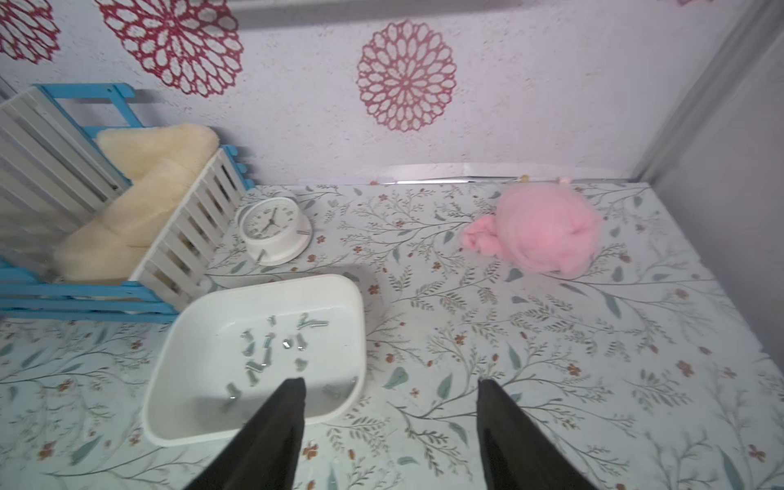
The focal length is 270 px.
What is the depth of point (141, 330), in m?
0.42
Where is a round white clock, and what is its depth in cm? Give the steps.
Pixel: (276, 230)
Edges: (265, 199), (286, 261)
Span in the image = sqrt((286 - 265)**2 + (261 - 199)**2) = 65 px
True span ~ 11.9 cm
Distance = focal length * true span / span in the image = 270 * 11.9 / 65 = 49.4 cm
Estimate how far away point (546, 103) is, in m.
0.48
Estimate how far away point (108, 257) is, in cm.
39.1
